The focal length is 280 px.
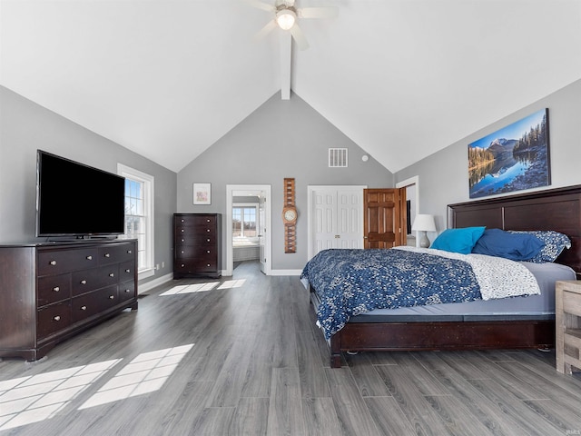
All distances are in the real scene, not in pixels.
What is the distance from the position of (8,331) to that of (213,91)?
3884mm

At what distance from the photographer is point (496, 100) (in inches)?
122

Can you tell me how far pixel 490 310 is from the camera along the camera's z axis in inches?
87.4

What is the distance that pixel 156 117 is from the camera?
4.12 metres

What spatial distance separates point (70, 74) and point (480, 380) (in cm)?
431

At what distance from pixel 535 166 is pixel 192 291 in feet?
15.6

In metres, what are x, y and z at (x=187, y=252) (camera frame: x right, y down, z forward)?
(-2.06, 0.68, 5.60)

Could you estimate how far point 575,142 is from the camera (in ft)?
7.94

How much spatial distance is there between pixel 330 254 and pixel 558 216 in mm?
2152

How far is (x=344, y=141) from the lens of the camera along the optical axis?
20.3 feet

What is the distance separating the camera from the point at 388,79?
3844 millimetres

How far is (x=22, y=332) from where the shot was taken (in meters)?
2.17

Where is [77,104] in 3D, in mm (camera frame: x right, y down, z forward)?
(-2296, -1229, 3025)

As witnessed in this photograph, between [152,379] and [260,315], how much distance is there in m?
1.50

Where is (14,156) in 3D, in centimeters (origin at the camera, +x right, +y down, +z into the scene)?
(-243, -54, 246)

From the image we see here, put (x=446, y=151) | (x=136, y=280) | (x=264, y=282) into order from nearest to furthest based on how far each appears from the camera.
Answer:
(x=136, y=280) < (x=446, y=151) < (x=264, y=282)

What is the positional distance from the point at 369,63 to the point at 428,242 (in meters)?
2.82

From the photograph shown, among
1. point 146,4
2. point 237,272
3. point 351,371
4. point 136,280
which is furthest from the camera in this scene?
point 237,272

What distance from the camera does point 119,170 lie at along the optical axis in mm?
4055

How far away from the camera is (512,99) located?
2.98 m

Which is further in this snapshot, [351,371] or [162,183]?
[162,183]

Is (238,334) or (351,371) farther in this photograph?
(238,334)

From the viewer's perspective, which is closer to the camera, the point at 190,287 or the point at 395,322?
the point at 395,322
